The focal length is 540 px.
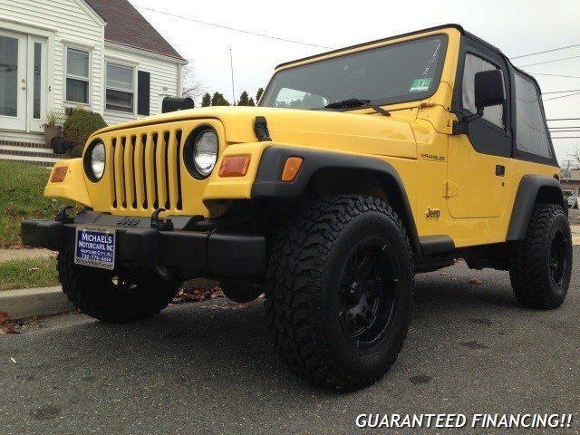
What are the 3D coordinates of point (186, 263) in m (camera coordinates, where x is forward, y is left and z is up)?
(2.32, 0.45, -0.20)

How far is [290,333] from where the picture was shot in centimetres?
232

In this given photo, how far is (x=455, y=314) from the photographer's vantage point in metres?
4.19

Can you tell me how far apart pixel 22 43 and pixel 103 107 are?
255cm

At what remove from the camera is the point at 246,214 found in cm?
253

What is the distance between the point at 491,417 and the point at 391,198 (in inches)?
47.0

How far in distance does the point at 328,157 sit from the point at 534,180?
2548 millimetres

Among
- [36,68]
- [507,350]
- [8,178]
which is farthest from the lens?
[36,68]

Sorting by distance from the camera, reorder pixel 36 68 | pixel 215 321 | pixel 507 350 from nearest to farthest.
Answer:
pixel 507 350
pixel 215 321
pixel 36 68

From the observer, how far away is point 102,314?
354 cm

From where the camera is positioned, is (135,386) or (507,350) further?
(507,350)

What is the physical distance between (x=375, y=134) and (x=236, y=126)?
85 centimetres

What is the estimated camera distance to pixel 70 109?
13.1 meters

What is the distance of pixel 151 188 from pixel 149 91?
14.3m

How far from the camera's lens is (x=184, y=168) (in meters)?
2.52

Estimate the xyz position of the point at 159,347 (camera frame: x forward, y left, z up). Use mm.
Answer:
(3184, 775, -769)

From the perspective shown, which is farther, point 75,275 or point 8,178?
point 8,178

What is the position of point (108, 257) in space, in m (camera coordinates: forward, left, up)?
(2.61, 0.88, -0.20)

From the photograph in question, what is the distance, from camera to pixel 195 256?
2.28 meters

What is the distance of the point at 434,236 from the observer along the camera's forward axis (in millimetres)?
3254

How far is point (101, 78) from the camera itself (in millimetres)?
14023

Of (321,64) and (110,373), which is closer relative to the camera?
(110,373)

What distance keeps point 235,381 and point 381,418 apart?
0.76 metres
